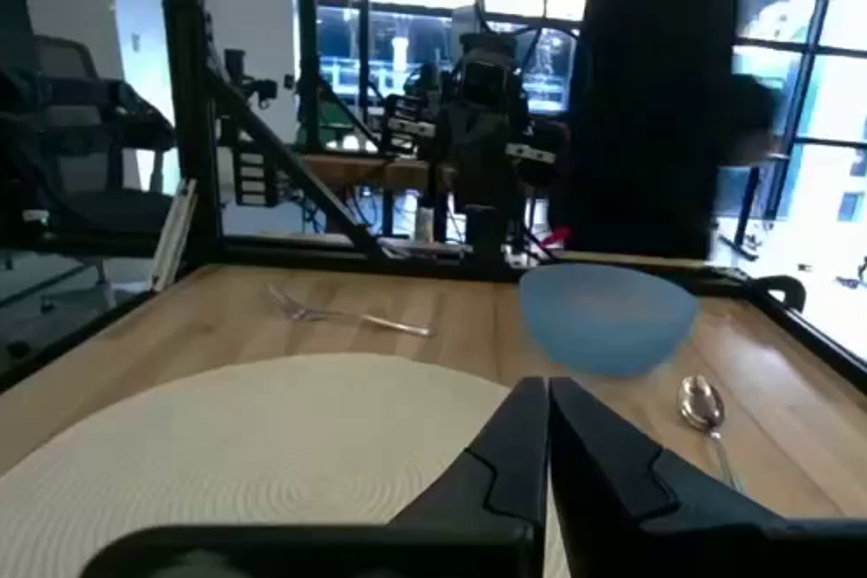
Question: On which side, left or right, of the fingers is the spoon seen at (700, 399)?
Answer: right

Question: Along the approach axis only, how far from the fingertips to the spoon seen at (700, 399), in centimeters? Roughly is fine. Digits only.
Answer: 32

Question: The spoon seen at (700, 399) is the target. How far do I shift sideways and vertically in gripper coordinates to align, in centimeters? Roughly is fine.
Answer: 15 to the right; 18 down

